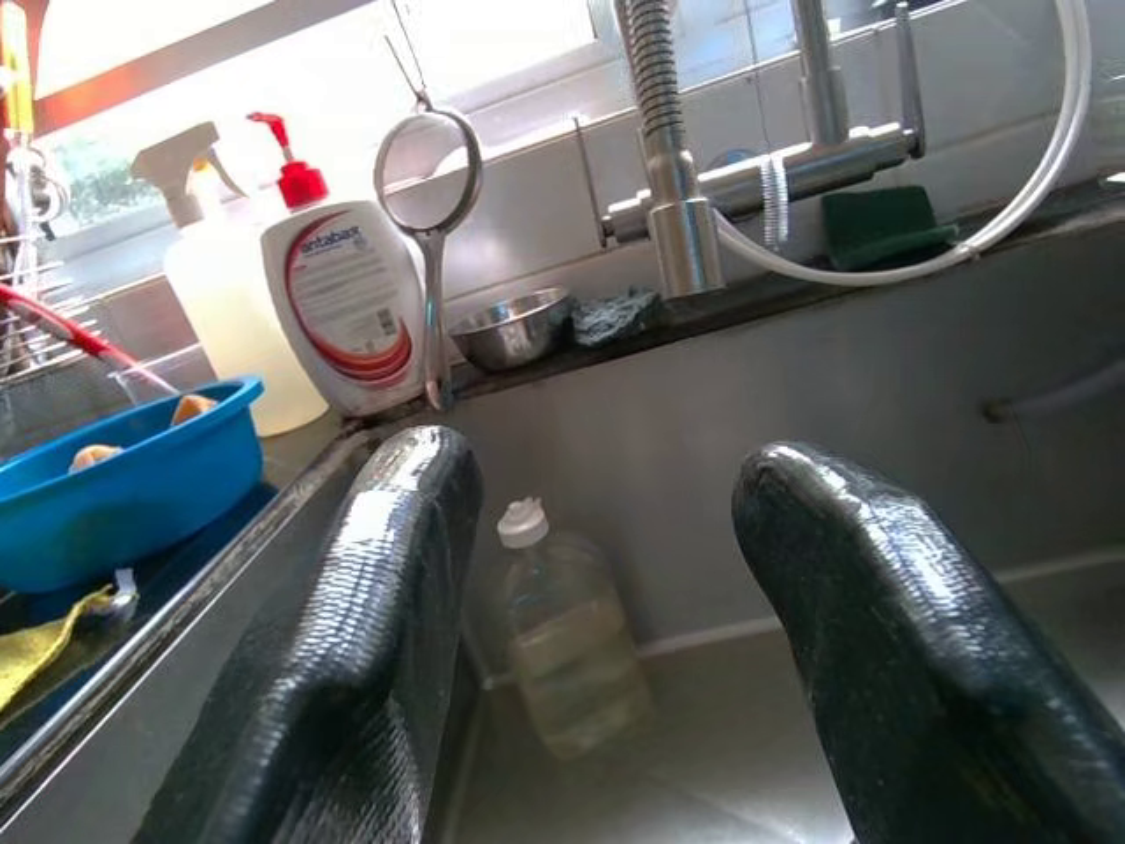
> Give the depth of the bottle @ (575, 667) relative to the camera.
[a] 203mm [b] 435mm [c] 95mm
b
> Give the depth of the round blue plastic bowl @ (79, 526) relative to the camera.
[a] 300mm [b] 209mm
a
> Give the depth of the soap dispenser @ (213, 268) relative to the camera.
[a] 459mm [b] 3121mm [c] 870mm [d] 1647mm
a
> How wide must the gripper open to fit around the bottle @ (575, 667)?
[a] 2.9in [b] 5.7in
a
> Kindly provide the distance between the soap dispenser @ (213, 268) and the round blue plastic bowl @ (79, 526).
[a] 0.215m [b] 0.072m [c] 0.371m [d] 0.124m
a
